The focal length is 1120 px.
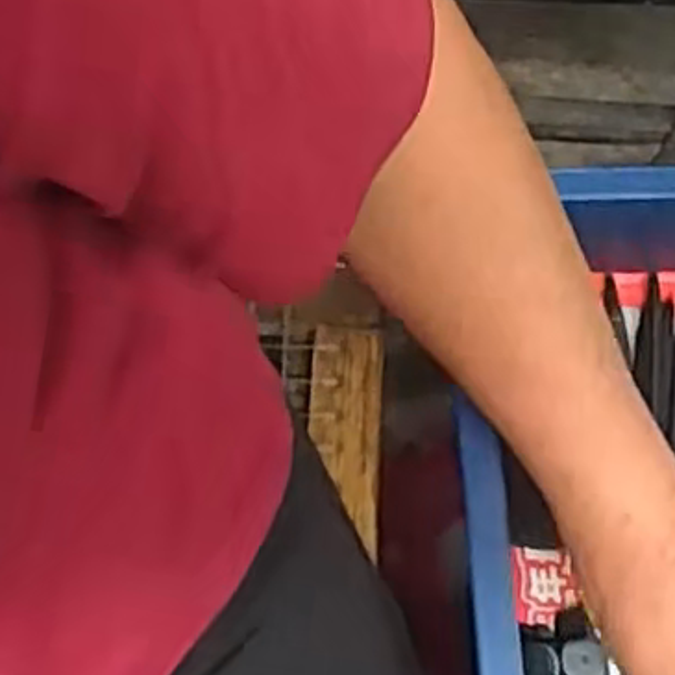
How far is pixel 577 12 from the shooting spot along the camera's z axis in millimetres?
1035

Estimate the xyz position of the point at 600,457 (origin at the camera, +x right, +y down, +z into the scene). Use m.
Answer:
(0.080, 0.035, 0.354)

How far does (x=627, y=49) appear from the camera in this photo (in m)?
1.063

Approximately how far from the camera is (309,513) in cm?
43.8

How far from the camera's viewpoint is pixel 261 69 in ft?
0.756

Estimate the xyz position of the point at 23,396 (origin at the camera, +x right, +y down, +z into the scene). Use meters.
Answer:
(-0.075, 0.014, 0.269)

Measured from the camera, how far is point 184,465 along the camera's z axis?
35.8cm

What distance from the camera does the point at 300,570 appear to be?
0.421 metres

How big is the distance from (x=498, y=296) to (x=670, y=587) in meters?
0.114

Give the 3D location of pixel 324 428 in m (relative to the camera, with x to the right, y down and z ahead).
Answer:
(-0.006, 0.038, 0.503)

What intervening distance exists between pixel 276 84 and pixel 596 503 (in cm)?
18.9

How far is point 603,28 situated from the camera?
3.450 ft

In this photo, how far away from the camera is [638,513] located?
362mm

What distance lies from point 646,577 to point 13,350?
217 mm

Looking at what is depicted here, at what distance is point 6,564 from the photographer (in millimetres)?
284

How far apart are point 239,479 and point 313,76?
0.174m
